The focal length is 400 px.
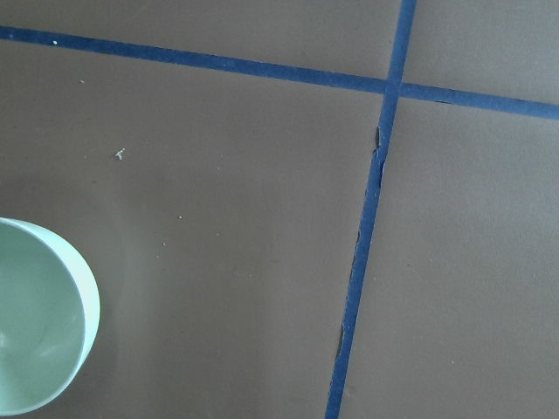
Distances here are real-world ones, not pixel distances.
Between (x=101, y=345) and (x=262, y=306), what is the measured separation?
0.131m

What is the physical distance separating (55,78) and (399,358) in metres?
0.329

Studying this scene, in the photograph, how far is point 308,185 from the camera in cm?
29.3

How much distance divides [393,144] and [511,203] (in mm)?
93

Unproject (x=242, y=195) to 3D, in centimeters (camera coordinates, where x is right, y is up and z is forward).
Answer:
(-2.8, 1.0, 29.7)

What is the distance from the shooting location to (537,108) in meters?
0.277

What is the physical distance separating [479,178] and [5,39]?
361 millimetres

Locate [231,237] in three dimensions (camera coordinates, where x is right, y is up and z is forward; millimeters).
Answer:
(-36, -22, 301)

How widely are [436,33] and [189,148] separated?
0.625 ft

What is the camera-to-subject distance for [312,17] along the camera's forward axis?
28.2 centimetres

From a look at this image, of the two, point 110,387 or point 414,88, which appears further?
point 110,387

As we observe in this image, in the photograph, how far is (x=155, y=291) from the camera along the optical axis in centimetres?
30.8

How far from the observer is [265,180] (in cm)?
29.5

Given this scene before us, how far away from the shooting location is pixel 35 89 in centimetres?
30.0

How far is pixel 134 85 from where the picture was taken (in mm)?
295

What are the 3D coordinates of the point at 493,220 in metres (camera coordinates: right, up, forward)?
(0.151, -0.009, 0.286)

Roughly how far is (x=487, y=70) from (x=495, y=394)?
0.769 feet

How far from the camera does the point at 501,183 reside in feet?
0.930

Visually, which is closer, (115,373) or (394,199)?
(394,199)

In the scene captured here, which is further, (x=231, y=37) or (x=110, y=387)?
(x=110, y=387)

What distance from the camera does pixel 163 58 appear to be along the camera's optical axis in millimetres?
292
